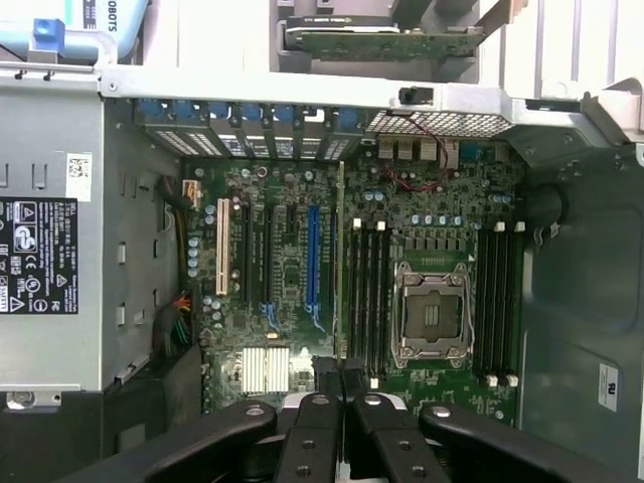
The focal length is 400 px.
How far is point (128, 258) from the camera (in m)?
0.254
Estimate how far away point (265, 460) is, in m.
0.094
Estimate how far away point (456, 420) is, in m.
0.095
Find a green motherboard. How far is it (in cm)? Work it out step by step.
Location: (352, 257)
Edge pixels: (187, 273), (519, 282)
Span in the image = sqrt((519 - 187)**2 + (282 - 273)**2) = 332 px
Real span ~ 31.5 cm
Distance = focal length * real span / span in the image = 400 * 31.5 / 332 = 38.0 cm
